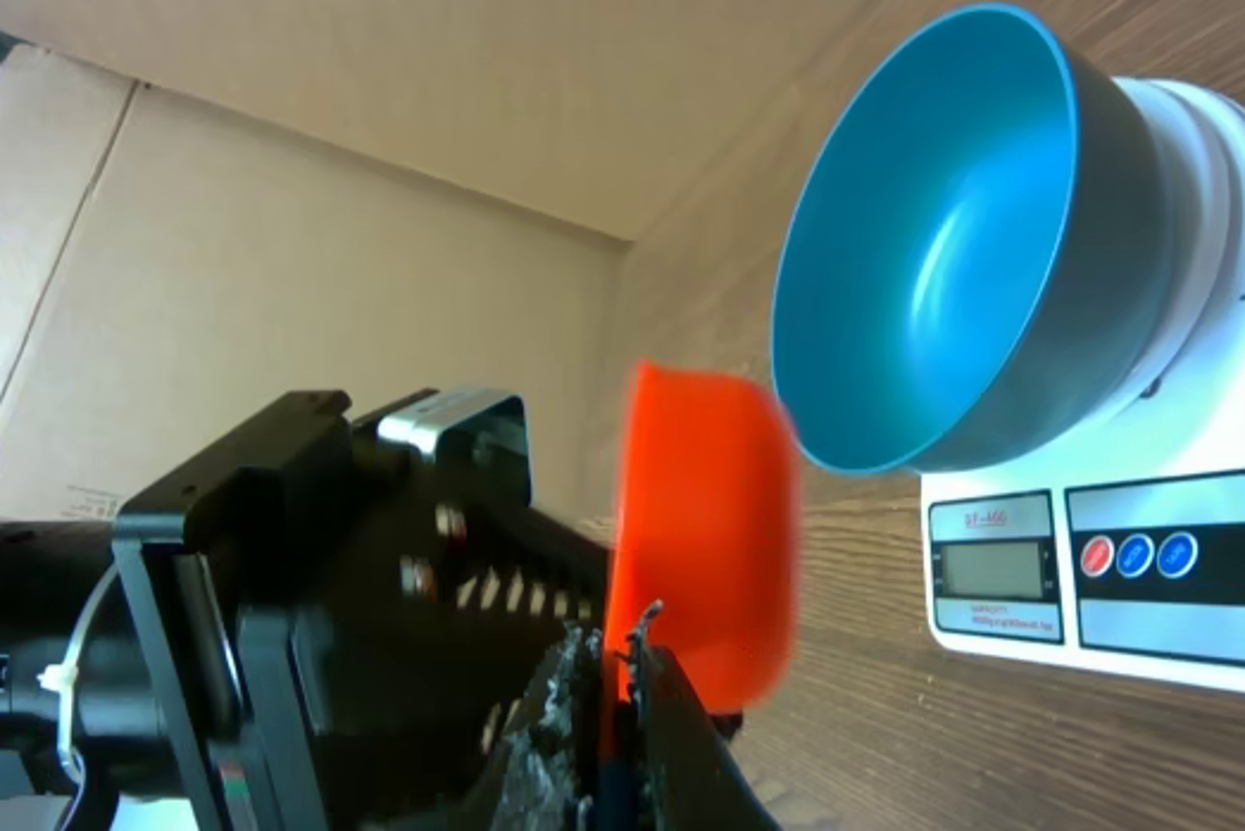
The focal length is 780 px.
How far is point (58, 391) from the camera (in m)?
0.87
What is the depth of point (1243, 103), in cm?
27.1
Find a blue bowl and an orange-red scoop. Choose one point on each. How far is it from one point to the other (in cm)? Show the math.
Blue bowl: at (974, 282), depth ≈ 32.7 cm
Orange-red scoop: at (710, 522), depth ≈ 11.4 cm
Gap in the image plane ≈ 15.0 cm
Depth gap = 32.7 - 11.4 = 21.3 cm
Total distance = √(gap in the image plane² + depth gap²) = √(15.0² + 21.3²) = 26.1 cm
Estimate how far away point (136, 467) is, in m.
0.89
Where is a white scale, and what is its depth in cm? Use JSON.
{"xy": [1127, 546], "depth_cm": 25.6}
